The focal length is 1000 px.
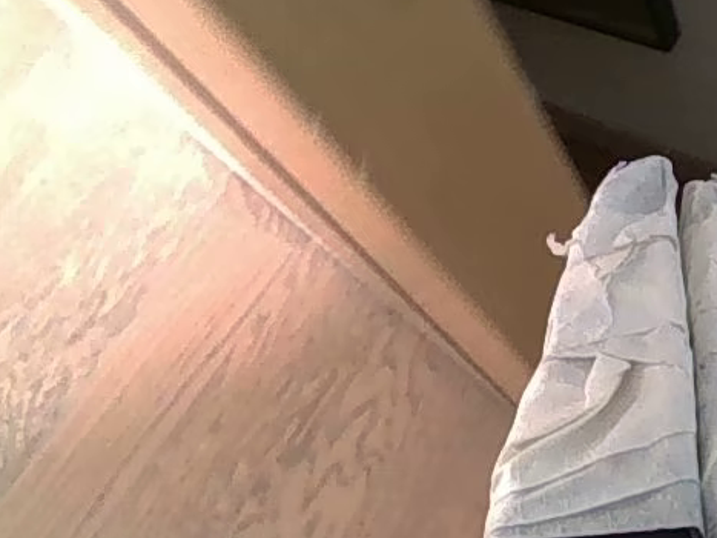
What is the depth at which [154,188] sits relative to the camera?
3.678 feet

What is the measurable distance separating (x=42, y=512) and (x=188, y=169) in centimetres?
36.2

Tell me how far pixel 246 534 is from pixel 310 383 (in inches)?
5.41

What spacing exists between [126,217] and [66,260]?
0.08 m

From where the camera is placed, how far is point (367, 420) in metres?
0.88

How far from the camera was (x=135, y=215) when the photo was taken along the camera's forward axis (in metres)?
1.12

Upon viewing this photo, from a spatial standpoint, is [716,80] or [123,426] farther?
[123,426]

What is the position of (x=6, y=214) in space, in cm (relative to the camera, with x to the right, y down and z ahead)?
(-38.0, -6.2, 121.7)

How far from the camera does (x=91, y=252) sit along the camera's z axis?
1.13 meters

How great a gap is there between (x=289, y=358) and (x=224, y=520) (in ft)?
0.49

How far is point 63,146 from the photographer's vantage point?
1.22 m

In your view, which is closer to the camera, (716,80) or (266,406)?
(716,80)

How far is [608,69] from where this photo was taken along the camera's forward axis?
0.71m

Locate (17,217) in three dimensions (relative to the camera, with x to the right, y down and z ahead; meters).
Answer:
(-0.365, -0.058, 1.207)

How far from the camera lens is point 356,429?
0.89 m

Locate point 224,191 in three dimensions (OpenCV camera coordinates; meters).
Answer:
(-0.129, -0.080, 1.072)

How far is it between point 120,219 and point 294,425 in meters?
0.34

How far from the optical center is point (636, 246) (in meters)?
0.11

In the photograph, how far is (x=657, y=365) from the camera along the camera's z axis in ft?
0.32

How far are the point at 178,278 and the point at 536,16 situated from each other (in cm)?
49.6
